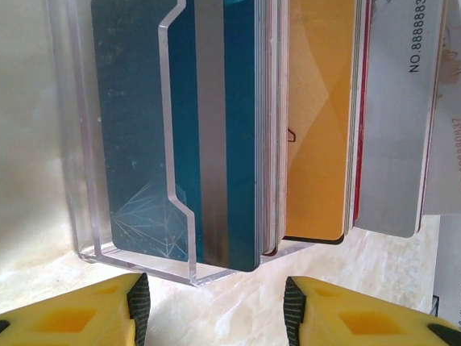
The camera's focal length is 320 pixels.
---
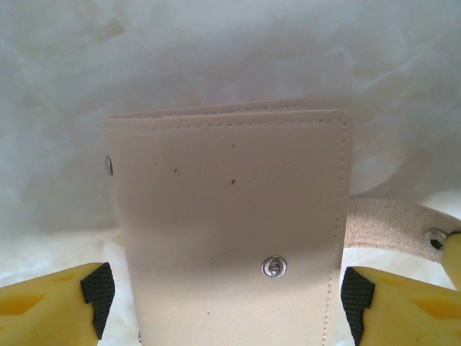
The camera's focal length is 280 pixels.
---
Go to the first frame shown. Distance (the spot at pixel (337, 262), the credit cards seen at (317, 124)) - 204 mm
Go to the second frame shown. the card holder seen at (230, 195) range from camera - 86 mm
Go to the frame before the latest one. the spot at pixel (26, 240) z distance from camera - 101 mm
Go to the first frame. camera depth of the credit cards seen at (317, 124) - 108 mm
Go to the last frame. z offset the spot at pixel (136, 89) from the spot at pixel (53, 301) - 33 mm
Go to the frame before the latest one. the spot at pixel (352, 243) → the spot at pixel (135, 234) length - 237 mm
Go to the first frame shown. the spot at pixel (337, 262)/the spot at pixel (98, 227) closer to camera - The spot at pixel (98, 227)
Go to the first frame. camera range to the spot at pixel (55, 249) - 108 mm
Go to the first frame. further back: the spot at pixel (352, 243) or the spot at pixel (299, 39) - The spot at pixel (352, 243)
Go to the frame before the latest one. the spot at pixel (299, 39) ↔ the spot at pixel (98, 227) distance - 98 mm
